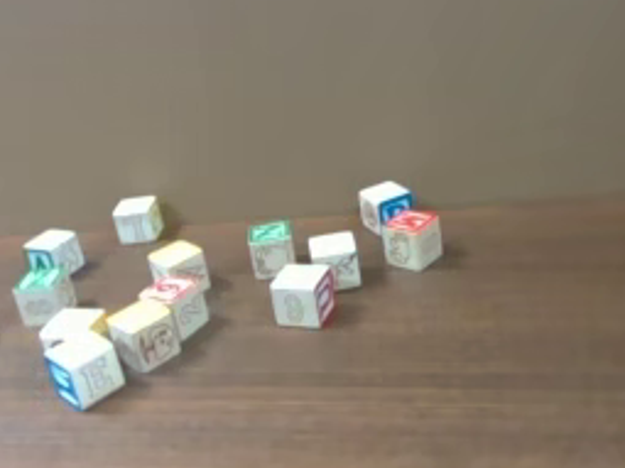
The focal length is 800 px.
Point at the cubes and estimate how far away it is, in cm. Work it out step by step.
Position in the image: (172, 285)
Edges: (160, 279), (204, 323)
Size in pixels = √((204 - 160)² + (323 - 279)²) = 62 px
Actual size ≈ 4.0 cm
Depth = focal length × actual size / size in pixels = 800 × 4.0 / 62 = 51.6 cm
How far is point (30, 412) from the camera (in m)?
0.46
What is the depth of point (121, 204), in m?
0.67
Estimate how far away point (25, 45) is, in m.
0.64
